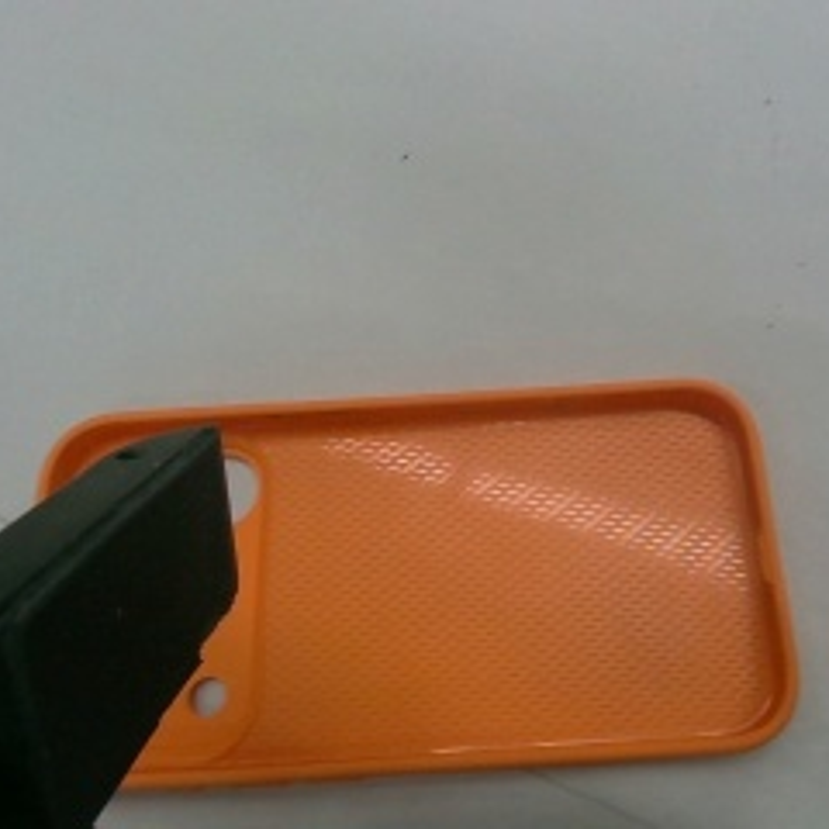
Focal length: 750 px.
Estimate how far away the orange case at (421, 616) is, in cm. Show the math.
Real size ≈ 7.8 cm
Endpoints: (408, 398), (431, 767)
Size in pixels = √((431 - 408)² + (767 - 398)²) = 370 px
Depth = focal length · real size / size in pixels = 750 · 7.8 / 370 = 15.8 cm
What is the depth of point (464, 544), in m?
0.16
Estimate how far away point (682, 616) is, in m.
0.16
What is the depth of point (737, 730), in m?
0.15
